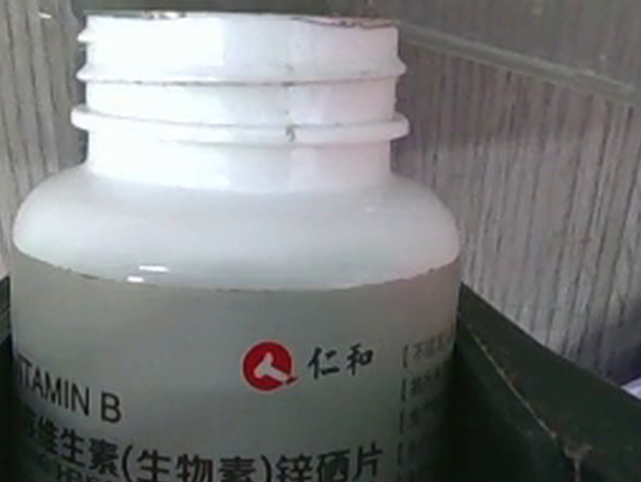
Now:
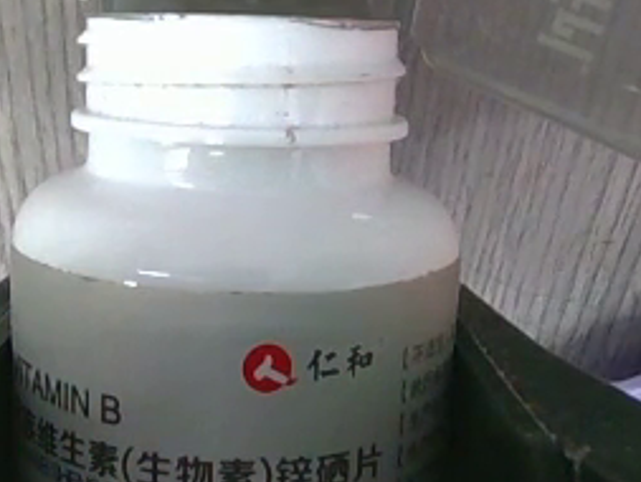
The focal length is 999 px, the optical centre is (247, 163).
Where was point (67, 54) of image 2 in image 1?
[35, 77]
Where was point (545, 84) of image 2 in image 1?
[497, 34]
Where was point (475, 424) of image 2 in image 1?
on the gripper
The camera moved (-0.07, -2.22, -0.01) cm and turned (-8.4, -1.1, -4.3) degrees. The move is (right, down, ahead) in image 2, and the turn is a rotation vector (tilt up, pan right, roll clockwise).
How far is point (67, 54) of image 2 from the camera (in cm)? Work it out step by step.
In image 1: (35, 77)
Lens distortion: small
Corrected for the turn = (35, 77) rotated by (8.4, 1.1, 4.3) degrees = (63, -88)
Disparity in y = -88 - 54 = -142 px
Pixels from centre = -88 - 163 = -251 px
Depth = (focal length * move down - pixels from centre * move ahead) / disparity = (999 * (-2.22) - (-251) * (-0.01)) / (-142) = (-2217.78 - 2.51) / (-142) = -2220.29 / (-142) = 15.6 cm
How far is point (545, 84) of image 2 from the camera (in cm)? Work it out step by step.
In image 1: (497, 34)
Lens distortion: small
Corrected for the turn = (497, 34) rotated by (8.4, 1.1, 4.3) degrees = (540, -99)
Disparity in y = -99 - 84 = -183 px
Pixels from centre = -99 - 163 = -262 px
Depth = (focal length * move down - pixels from centre * move ahead) / disparity = (999 * (-2.22) - (-262) * (-0.01)) / (-183) = (-2217.78 - 2.62) / (-183) = -2220.4 / (-183) = 12.1 cm
